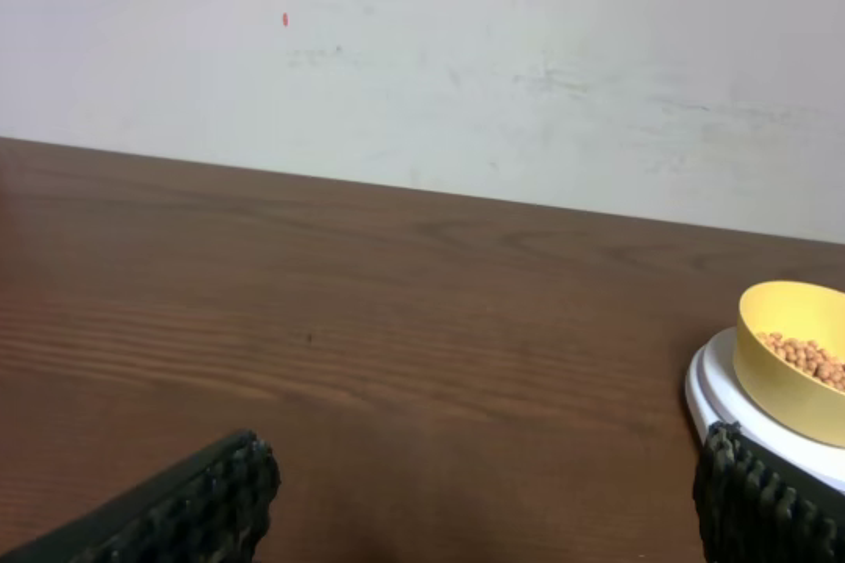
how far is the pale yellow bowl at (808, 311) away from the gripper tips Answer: That's about 33.9 cm.
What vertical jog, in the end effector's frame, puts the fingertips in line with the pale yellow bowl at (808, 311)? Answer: It's 10.0 cm down in the gripper's frame.
